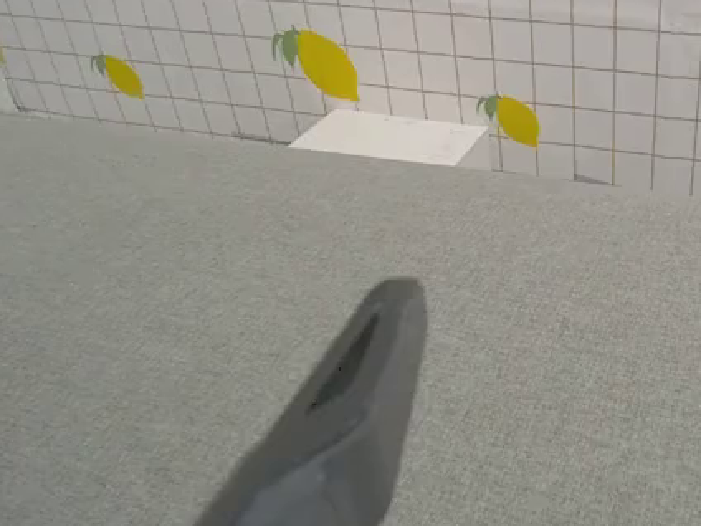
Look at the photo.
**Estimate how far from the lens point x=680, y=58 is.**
32 in

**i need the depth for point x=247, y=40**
44 in

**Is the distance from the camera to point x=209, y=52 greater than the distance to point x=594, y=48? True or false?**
true

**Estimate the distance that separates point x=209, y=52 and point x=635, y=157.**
23 in

